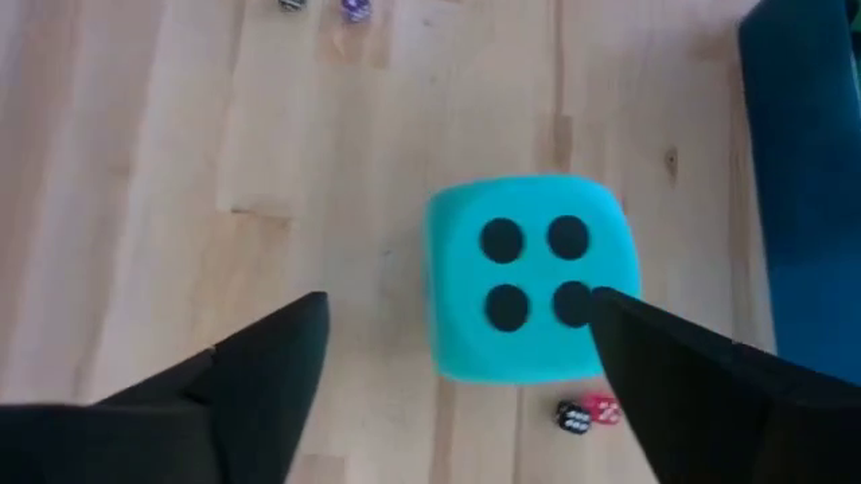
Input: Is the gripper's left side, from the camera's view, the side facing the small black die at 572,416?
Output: No.
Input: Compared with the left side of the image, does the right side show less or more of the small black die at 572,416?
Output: More.
